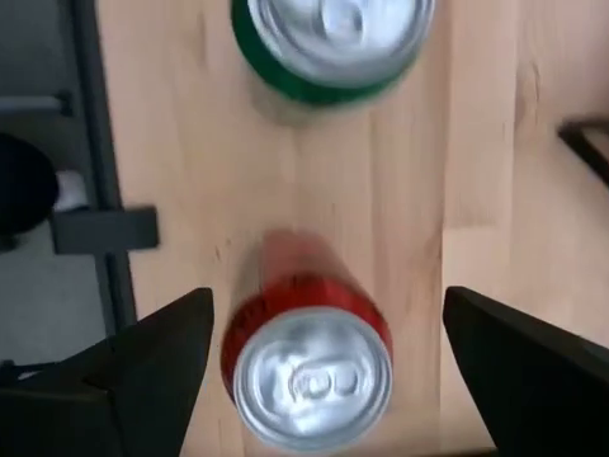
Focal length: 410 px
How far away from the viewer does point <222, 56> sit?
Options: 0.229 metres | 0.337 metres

0.229 metres

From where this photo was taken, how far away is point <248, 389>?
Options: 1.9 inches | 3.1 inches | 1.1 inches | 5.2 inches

5.2 inches

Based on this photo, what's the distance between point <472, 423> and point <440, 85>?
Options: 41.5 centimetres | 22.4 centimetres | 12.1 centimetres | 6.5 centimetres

22.4 centimetres

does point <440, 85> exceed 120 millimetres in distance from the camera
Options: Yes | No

Yes

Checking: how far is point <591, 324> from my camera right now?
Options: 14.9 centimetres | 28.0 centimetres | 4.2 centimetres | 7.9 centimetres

28.0 centimetres

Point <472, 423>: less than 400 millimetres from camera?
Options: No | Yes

Yes

